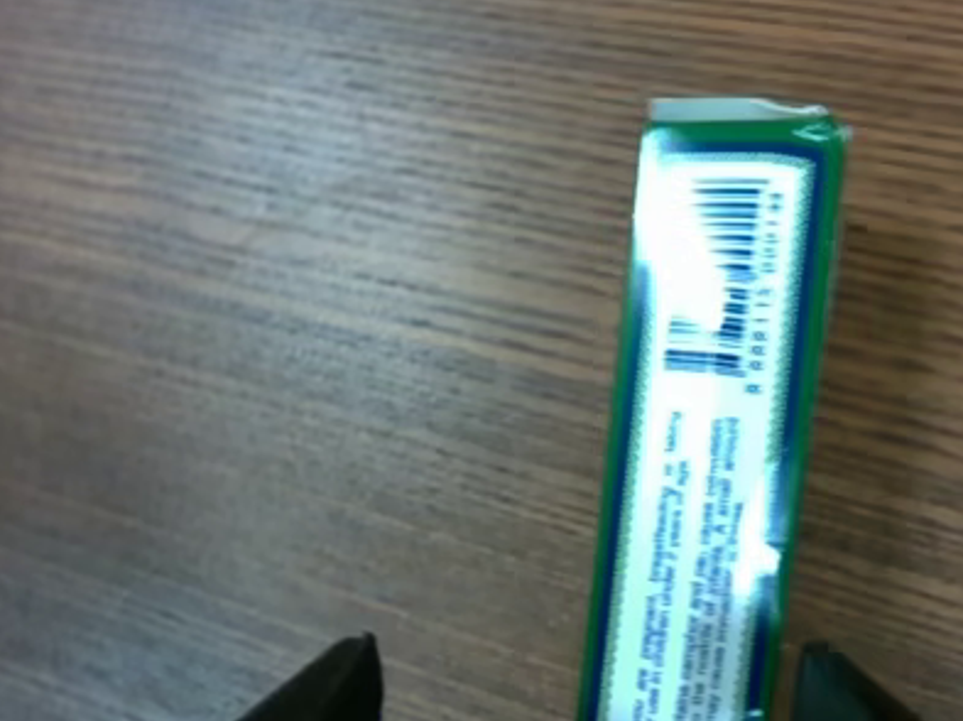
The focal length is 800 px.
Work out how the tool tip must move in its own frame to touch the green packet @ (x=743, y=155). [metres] 0.02 meters right / 0.06 meters up / 0.02 meters forward
